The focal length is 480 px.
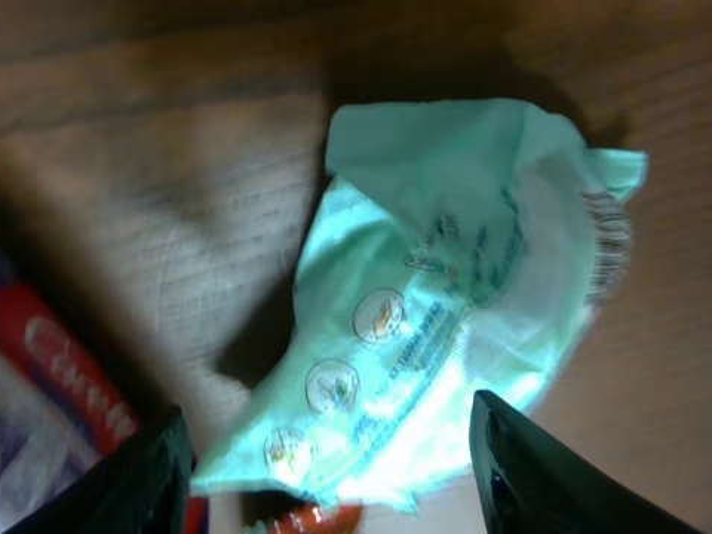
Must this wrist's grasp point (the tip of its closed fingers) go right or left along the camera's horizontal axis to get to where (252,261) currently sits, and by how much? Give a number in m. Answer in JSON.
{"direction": "left", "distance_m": 0.019}

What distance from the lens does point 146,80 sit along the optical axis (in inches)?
3.94

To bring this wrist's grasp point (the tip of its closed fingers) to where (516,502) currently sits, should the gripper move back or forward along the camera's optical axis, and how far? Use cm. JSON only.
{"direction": "back", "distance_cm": 1.8}

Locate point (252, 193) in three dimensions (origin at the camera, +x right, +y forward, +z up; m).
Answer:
(-0.025, 0.115, 0.018)

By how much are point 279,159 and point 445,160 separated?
3.8 cm

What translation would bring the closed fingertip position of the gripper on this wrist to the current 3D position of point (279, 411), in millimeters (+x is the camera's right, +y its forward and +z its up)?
(-10, 16, 1)

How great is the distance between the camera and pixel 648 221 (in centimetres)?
13.3

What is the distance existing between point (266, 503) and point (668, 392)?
0.14 meters

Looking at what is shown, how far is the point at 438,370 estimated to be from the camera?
0.10 meters

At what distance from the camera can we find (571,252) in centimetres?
9.9

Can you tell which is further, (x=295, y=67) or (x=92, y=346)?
(x=92, y=346)

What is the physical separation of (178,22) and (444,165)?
63mm

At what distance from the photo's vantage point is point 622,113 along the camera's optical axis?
0.388ft

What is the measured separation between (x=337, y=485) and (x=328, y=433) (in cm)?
1.6

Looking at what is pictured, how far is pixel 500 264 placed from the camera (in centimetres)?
10.1

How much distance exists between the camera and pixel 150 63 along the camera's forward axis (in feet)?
0.32

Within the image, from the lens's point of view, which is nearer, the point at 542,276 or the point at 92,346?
the point at 542,276

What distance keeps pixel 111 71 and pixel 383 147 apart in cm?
6.1

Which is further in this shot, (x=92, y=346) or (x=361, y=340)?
(x=92, y=346)

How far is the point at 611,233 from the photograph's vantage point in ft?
0.34

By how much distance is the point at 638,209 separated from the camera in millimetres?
131

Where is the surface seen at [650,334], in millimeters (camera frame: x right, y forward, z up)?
(88, 151, -20)

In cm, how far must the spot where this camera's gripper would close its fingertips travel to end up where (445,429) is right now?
3.4

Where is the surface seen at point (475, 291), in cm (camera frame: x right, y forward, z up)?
(2.5, 10.2, -0.5)

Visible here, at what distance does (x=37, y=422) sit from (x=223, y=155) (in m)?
0.07
